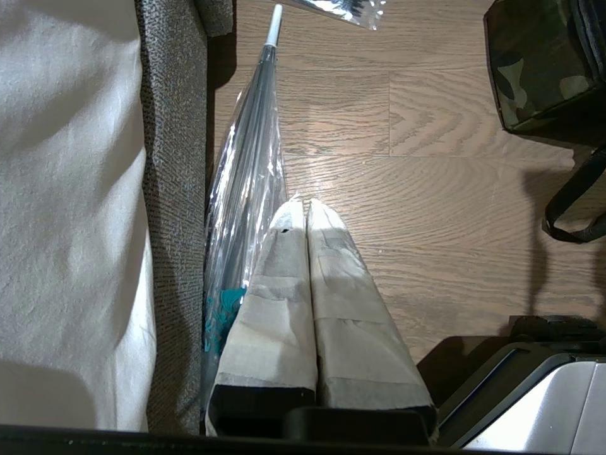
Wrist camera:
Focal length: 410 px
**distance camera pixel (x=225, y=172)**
~0.572 m

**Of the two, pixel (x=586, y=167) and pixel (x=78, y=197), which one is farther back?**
pixel (x=586, y=167)

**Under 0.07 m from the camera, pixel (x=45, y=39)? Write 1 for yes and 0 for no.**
0

